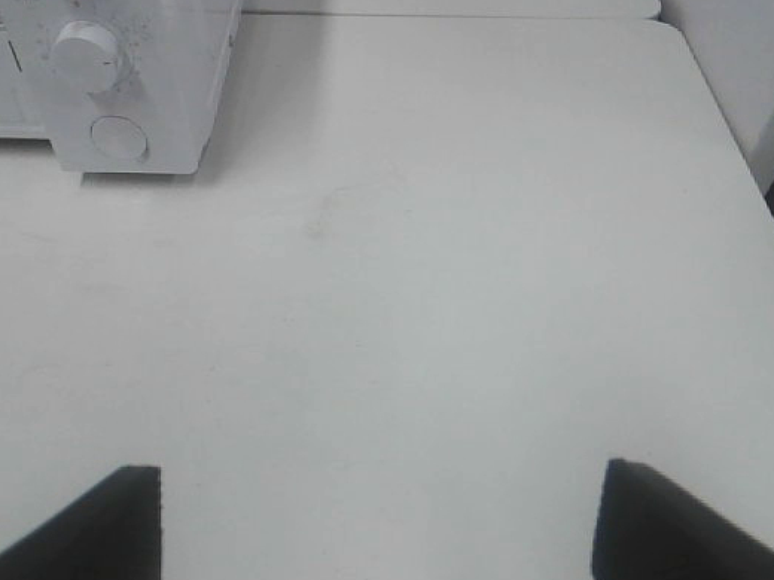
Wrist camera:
1. Estimate the distance between the fingertips and the knob seen at (x=85, y=55).
39.5 centimetres
